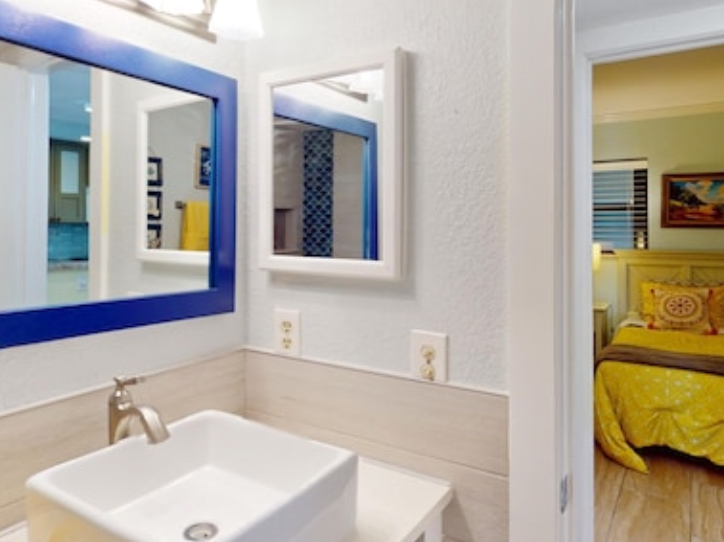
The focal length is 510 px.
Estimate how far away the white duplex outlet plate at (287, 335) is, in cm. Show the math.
Opposite edges: (287, 309), (287, 354)
True size ~ 11.5 cm
Apparent size = 354 - 309 = 45 px
Depth = focal length * true size / apparent size = 510 * 11.5 / 45 = 130.3 cm
